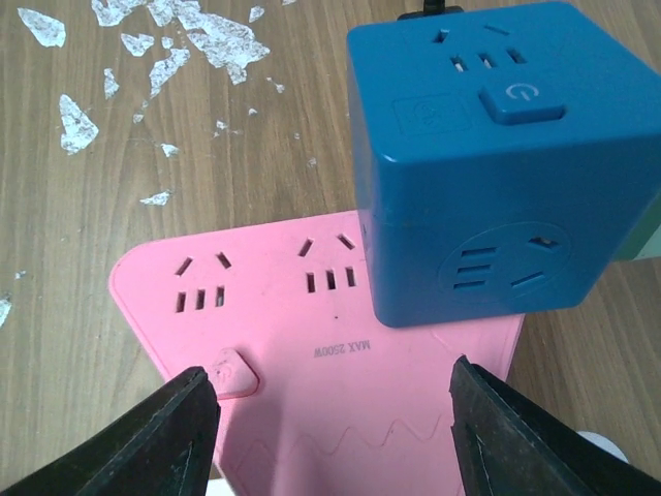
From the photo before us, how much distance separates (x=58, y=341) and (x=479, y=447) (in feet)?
0.544

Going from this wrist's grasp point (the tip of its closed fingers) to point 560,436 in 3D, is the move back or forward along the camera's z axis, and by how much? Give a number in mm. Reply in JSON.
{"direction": "back", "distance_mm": 36}

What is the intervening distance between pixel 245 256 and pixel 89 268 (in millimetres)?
85

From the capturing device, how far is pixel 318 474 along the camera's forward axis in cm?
9.7

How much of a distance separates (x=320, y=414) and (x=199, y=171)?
0.125m

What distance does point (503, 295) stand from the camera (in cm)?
10.2

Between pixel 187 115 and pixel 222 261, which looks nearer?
pixel 222 261

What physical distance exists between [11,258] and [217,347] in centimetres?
12.5

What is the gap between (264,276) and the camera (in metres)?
0.130

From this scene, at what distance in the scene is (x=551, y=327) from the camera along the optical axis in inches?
6.18

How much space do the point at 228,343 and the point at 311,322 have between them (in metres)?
0.025

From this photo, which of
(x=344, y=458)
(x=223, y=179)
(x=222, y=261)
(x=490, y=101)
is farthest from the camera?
(x=223, y=179)

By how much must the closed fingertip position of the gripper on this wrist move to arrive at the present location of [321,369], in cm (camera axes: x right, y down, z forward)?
(-0.3, 0.0, 1.5)

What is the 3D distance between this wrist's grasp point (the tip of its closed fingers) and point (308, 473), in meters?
0.023

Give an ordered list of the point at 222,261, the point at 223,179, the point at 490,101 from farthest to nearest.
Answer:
the point at 223,179
the point at 222,261
the point at 490,101

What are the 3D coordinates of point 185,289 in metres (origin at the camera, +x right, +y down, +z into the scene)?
(-0.047, 0.013, 0.130)

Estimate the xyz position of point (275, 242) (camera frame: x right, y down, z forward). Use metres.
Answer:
(-0.019, -0.002, 0.138)

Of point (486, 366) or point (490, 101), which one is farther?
point (486, 366)

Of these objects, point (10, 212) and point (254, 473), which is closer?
point (254, 473)

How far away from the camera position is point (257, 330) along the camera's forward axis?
119 mm

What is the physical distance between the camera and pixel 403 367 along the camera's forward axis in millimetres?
109

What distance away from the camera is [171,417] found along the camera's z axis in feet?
0.232

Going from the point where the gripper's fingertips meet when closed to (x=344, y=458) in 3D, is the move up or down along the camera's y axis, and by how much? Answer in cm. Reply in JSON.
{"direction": "down", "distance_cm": 1.8}

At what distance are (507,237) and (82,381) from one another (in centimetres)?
16.6

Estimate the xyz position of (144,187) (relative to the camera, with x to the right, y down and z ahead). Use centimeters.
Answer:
(-8.5, -2.8, 18.2)

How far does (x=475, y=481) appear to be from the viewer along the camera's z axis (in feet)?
0.263

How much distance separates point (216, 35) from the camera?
0.203 m
